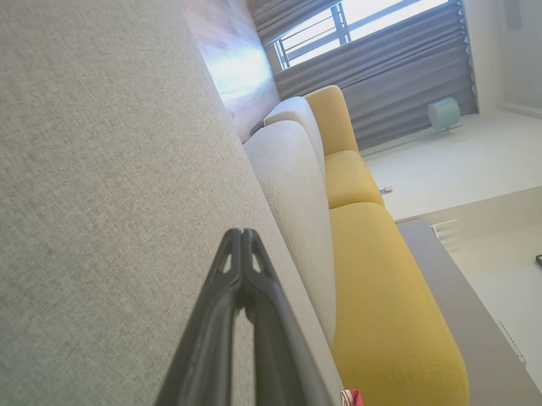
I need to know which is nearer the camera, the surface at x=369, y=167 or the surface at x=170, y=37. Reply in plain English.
Going with the surface at x=170, y=37.
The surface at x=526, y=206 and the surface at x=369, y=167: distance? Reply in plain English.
It comes to 146 centimetres.
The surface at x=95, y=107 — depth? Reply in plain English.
The camera is 15 centimetres from the surface at x=95, y=107.
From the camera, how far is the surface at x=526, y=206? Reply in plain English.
It's roughly 181 centimetres from the lens.
